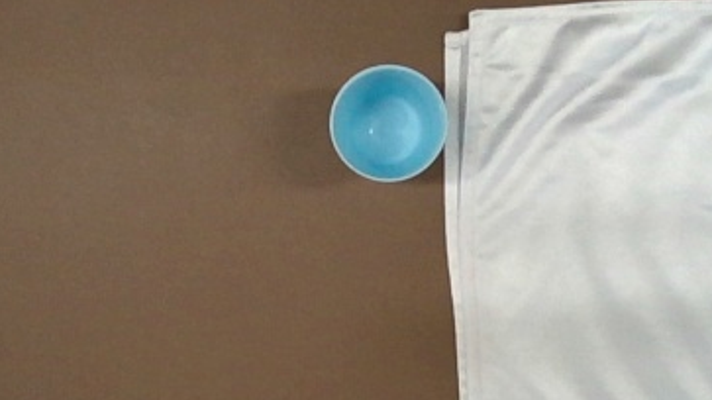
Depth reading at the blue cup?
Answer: Estimated at 56.9cm.
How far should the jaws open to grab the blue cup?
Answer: About 8.3cm, judging by the image.
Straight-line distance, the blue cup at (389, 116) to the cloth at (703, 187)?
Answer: They're about 24.2cm apart.
